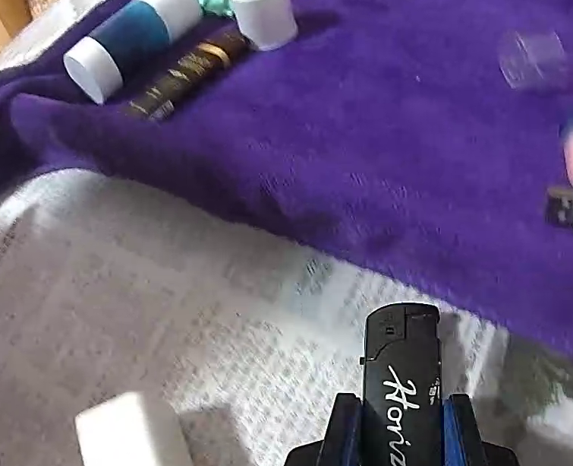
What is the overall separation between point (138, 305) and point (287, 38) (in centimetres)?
14.8

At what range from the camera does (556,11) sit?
0.669 feet

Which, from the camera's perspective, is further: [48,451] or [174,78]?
[174,78]

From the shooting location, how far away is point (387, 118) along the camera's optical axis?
180mm

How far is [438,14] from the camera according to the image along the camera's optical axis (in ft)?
0.721

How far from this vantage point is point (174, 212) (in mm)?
183

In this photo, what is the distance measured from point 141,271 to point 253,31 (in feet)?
0.421

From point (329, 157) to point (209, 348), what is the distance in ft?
0.268

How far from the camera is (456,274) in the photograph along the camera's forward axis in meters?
0.117

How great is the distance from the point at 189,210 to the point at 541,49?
153mm

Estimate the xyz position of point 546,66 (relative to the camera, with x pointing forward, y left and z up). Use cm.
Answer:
(16.2, -10.2, 7.2)

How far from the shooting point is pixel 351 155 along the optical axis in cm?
17.3

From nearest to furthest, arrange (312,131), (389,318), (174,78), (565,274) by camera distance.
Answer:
(565,274), (389,318), (312,131), (174,78)

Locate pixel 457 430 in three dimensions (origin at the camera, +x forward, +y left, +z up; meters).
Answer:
(0.092, -0.037, -0.044)

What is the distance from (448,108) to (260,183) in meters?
0.090

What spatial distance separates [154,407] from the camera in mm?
116

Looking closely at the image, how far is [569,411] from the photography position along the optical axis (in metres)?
0.107

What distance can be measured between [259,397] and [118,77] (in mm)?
179

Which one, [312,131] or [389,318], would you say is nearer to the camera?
[389,318]

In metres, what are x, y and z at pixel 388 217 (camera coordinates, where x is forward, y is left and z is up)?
(0.117, -0.026, 0.004)

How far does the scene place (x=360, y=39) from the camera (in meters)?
0.216

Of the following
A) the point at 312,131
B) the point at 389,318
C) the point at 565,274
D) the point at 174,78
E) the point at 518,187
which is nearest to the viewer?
the point at 565,274

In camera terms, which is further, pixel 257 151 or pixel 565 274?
pixel 257 151
